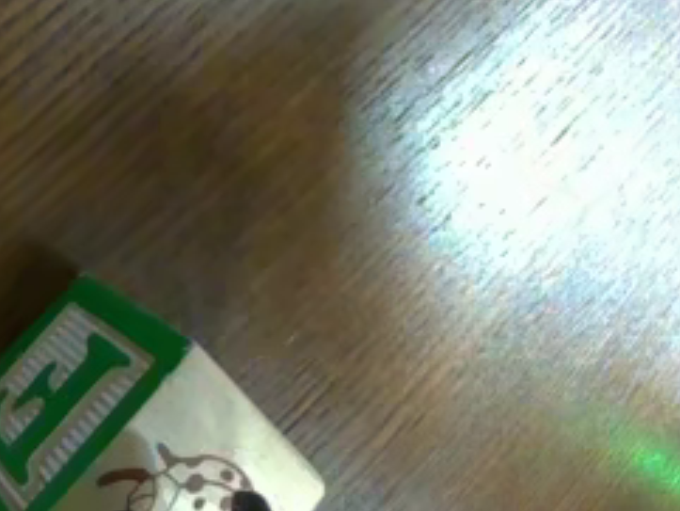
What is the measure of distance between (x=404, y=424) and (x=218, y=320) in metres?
0.047

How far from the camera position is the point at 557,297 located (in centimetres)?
18.5

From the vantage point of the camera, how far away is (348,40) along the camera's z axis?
13.8 centimetres

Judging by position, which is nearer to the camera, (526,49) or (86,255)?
(86,255)

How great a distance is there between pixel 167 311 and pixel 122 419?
0.102ft

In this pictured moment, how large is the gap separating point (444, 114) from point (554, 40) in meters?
0.027

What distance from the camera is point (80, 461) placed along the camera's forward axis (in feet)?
0.322

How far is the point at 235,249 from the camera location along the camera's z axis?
0.134 meters

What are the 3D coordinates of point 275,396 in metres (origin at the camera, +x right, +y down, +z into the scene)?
(-0.011, 0.022, 0.146)

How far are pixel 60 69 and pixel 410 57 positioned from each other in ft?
0.193

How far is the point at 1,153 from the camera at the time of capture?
108mm

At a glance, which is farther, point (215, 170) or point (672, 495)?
point (672, 495)

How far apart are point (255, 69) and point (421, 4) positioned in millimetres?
32

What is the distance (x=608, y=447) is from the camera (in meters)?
0.209

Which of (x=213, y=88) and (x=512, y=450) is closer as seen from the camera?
(x=213, y=88)

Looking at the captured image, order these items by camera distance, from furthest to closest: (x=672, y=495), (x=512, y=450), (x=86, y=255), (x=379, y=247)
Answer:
(x=672, y=495)
(x=512, y=450)
(x=379, y=247)
(x=86, y=255)

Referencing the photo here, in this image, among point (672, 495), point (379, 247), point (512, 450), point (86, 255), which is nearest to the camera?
point (86, 255)

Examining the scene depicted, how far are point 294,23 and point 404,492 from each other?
87mm

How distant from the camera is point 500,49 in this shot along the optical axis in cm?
15.9

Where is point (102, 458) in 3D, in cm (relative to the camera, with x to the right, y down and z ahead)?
(-2.6, 2.2, 9.8)

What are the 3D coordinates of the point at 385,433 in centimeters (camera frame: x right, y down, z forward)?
(0.7, 3.1, 16.4)

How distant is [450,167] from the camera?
0.158 m

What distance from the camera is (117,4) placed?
0.371ft
